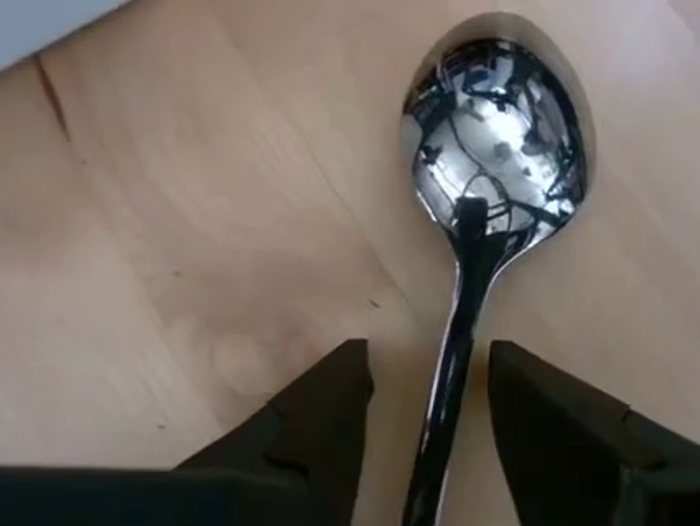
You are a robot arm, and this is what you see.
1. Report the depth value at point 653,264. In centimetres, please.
10.9 cm.
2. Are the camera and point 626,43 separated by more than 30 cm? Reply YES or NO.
NO.
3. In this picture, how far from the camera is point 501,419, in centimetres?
9.2 cm.
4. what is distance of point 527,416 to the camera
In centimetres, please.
8.0 cm.
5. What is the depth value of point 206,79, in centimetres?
11.7 cm.
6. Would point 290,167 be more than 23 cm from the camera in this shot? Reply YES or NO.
NO.
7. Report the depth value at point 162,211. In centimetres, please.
11.1 cm.
